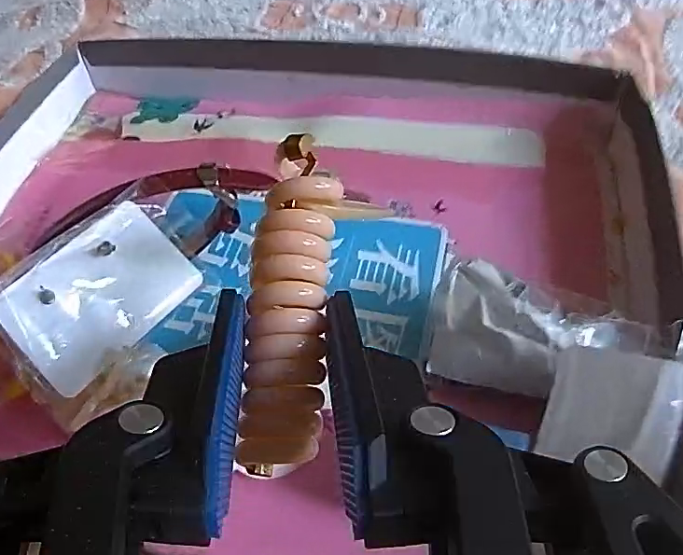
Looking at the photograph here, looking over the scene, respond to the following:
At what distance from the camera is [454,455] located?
74mm

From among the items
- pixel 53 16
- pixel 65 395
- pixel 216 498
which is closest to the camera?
pixel 216 498

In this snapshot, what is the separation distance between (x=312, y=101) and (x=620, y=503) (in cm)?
24.8

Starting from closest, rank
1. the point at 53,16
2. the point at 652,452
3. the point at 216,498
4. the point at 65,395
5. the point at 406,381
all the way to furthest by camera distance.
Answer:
the point at 216,498 < the point at 406,381 < the point at 652,452 < the point at 65,395 < the point at 53,16

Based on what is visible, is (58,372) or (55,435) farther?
(55,435)

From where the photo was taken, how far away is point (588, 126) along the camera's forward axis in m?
0.243

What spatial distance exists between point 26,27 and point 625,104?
0.432 metres

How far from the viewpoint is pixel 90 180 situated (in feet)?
0.865

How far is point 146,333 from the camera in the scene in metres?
0.177

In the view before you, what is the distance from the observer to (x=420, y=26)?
12.69 inches

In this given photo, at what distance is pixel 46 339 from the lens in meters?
0.160

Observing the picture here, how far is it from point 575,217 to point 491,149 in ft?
0.171

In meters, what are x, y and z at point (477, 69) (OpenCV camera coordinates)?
(0.064, -0.093, 0.247)

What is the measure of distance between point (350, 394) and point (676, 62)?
0.307 m

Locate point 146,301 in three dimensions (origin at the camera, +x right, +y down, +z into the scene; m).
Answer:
(-0.062, 0.009, 0.178)

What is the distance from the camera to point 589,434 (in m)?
0.145

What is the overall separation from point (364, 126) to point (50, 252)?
0.518ft

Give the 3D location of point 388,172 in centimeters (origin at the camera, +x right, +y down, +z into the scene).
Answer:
(2.1, -4.6, 25.0)

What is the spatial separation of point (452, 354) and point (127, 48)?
0.240 metres

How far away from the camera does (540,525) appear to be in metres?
0.072

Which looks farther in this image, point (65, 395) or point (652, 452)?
point (65, 395)

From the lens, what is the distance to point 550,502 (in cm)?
7.3

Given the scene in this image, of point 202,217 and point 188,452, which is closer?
point 188,452
